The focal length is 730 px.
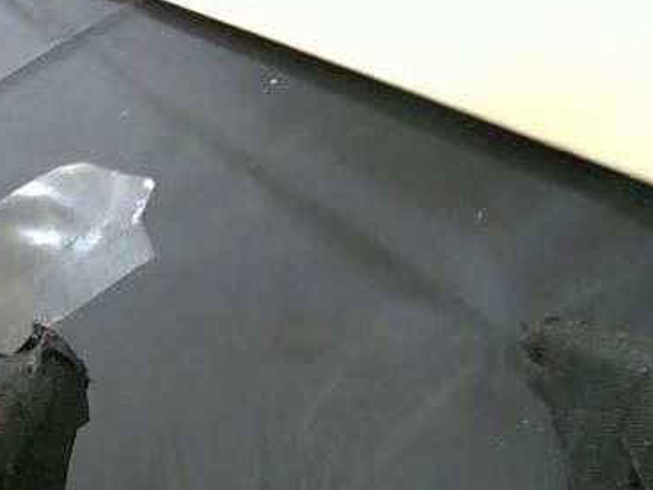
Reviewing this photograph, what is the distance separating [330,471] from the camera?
0.404 ft

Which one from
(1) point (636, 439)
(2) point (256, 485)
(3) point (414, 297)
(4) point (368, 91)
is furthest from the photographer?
(4) point (368, 91)

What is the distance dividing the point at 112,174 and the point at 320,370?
0.099m

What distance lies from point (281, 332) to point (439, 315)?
32mm

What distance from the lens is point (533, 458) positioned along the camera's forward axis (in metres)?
0.117

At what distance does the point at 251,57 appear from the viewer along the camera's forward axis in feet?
0.751

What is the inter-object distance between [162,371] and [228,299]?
2.2 centimetres

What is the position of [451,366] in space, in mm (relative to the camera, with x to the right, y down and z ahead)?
(23, 22, 133)

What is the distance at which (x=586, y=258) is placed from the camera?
5.64 inches

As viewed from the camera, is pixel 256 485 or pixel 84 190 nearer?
pixel 256 485

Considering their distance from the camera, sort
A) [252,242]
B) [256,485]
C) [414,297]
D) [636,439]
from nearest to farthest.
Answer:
[636,439], [256,485], [414,297], [252,242]

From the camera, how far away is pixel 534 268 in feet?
0.474

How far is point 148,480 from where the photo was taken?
0.130 m

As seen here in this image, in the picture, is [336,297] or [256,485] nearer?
[256,485]

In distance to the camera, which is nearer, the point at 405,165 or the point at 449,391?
the point at 449,391

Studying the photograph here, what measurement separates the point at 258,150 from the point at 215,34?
0.071 meters

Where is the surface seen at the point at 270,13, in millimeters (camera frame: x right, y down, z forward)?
(-17, -68, 217)

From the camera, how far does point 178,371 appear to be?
0.147 meters

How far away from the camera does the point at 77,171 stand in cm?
21.0

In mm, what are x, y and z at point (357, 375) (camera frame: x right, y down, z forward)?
(6, 25, 136)

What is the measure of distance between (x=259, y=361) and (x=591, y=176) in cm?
8.0

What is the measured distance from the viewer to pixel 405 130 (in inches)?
7.24

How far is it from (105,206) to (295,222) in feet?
0.191
